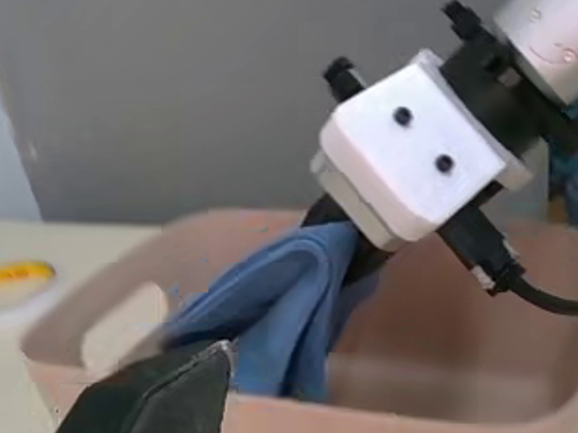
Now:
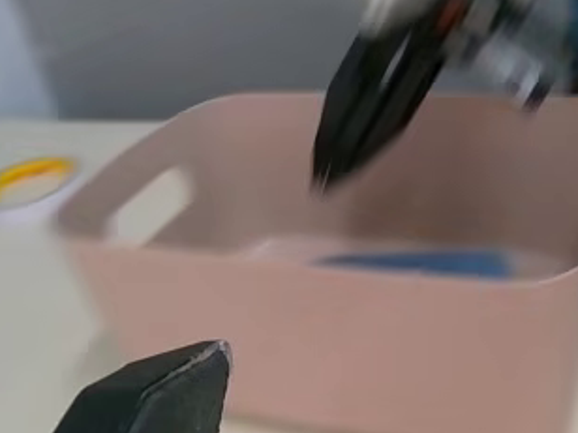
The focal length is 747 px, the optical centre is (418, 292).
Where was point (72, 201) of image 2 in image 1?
[46, 315]
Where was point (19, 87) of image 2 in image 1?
[3, 188]
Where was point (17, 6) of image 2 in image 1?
[7, 111]
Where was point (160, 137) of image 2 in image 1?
[142, 254]
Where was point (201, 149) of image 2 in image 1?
[182, 265]
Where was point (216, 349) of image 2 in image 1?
on the gripper
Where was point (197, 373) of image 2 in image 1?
on the gripper
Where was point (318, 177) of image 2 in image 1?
moved
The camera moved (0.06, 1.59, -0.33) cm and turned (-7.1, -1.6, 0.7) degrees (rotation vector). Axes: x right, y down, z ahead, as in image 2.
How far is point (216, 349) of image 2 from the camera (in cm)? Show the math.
In image 1: it moves with the camera, so can't triangulate
Estimated depth ≈ 9.8 cm
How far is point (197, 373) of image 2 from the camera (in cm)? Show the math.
In image 1: it moves with the camera, so can't triangulate
Estimated depth ≈ 8.9 cm
